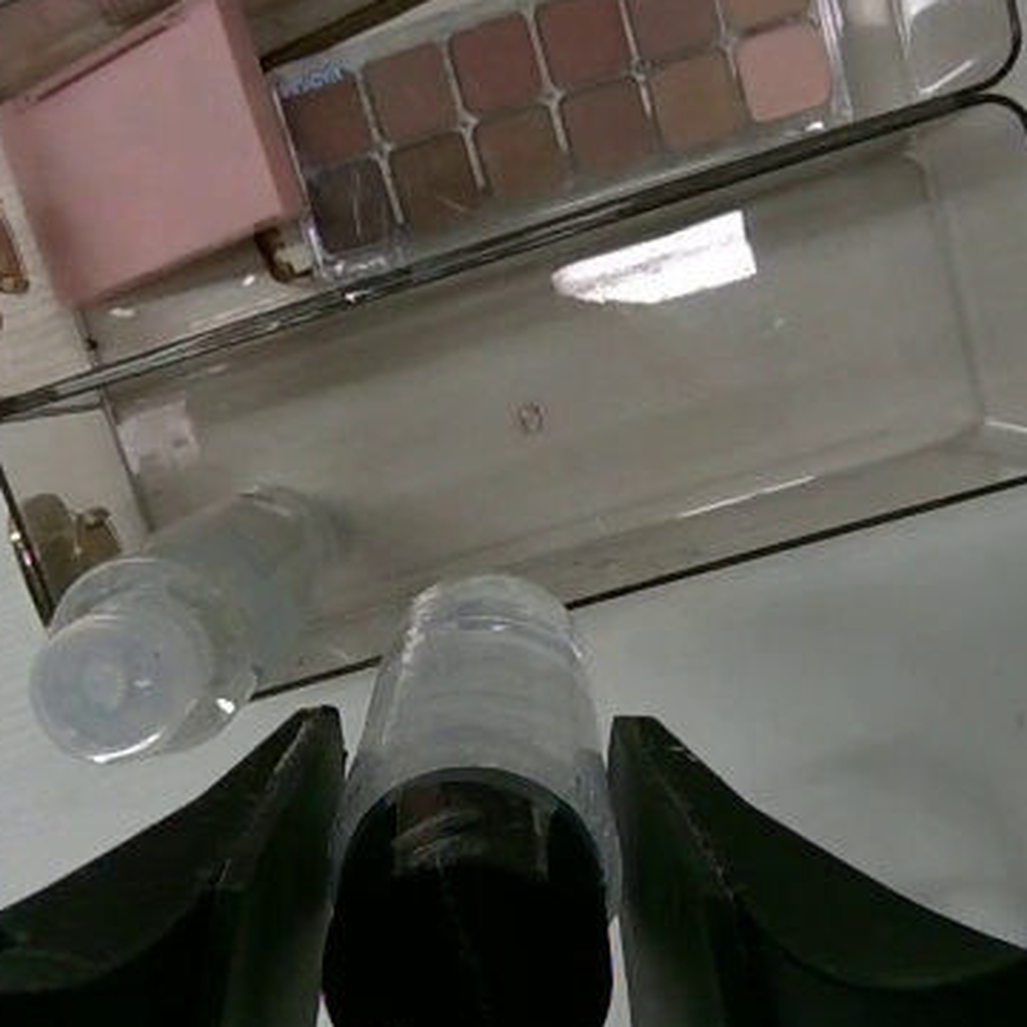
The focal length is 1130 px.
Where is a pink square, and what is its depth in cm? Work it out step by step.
Location: (155, 152)
Endpoints: (105, 52), (197, 257)
Apparent size = √((197 − 105)² + (257 − 52)²) = 225 px
True size ≈ 5.1 cm
Distance from the camera = focal length × true size ÷ apparent size = 1130 × 5.1 ÷ 225 = 25.6 cm
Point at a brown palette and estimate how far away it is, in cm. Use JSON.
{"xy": [552, 78], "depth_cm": 25.8}
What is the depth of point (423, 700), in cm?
15.9
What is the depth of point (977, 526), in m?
0.292
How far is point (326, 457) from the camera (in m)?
0.301
